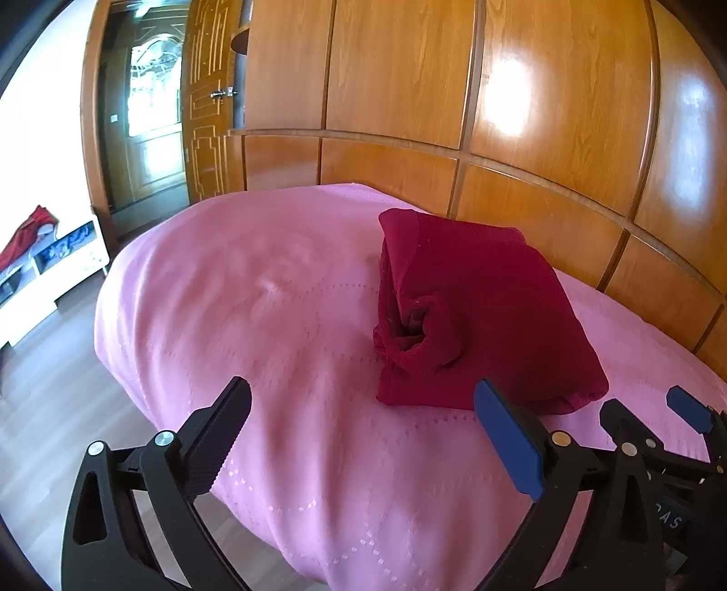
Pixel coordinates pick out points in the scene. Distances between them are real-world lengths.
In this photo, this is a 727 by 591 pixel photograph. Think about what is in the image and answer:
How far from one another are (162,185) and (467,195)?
3.212 metres

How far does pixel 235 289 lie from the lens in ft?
0.948

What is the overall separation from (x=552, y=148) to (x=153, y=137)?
11.092ft

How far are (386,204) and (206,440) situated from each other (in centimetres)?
58.8

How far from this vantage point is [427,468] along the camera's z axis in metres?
0.169

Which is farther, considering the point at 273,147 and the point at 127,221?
the point at 127,221

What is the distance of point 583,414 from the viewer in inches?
7.79

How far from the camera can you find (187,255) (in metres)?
0.318

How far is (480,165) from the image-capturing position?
509mm

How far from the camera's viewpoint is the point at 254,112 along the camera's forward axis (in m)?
0.742

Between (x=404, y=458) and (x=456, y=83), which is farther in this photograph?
(x=456, y=83)

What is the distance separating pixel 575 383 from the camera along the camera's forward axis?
19.1 centimetres

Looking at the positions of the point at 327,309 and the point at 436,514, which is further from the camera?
the point at 327,309

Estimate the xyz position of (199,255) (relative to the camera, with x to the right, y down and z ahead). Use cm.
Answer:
(-21.5, -6.5, 32.3)

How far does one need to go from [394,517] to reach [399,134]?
2.231 feet

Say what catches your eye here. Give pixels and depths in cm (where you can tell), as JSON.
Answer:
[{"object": "dark red garment", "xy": [482, 314], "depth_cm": 22.9}, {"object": "pink bedspread", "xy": [255, 318], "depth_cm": 26.4}, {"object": "white low cabinet", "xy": [50, 273]}, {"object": "wood floor", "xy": [59, 391]}, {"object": "wooden panelled headboard wall", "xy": [500, 137], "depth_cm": 44.9}, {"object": "wooden door", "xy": [146, 118]}]

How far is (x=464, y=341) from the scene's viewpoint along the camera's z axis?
21.5cm

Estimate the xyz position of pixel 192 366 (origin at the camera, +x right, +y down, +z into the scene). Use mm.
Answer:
(-152, 55, 215)
